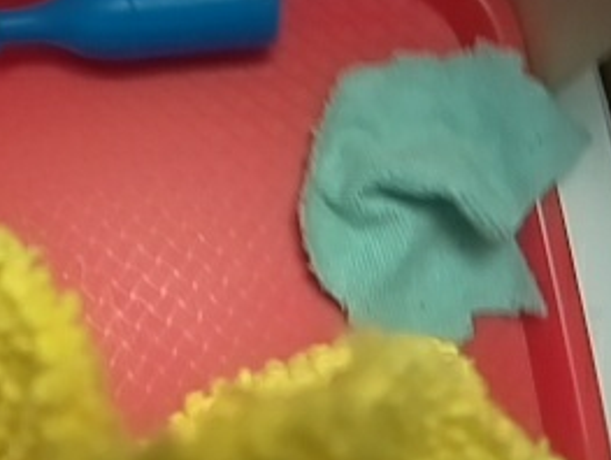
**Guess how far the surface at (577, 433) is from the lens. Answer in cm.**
28.9 cm

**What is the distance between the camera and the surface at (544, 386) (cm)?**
30.0 cm

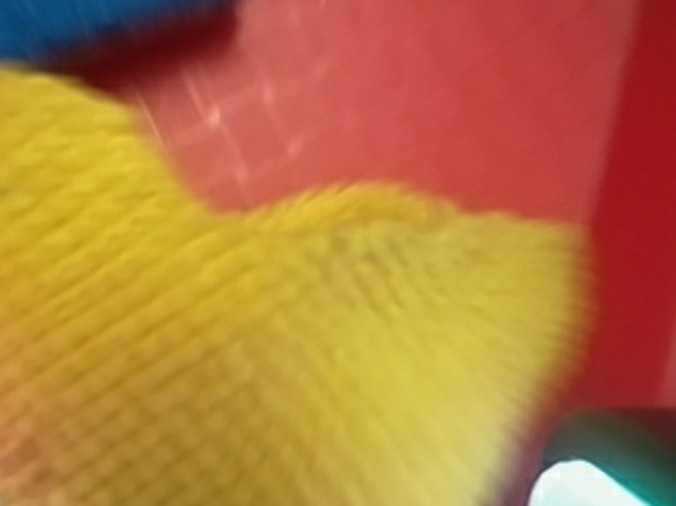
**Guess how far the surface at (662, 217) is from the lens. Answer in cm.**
9.4 cm

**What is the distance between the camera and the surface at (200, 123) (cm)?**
9.0 cm

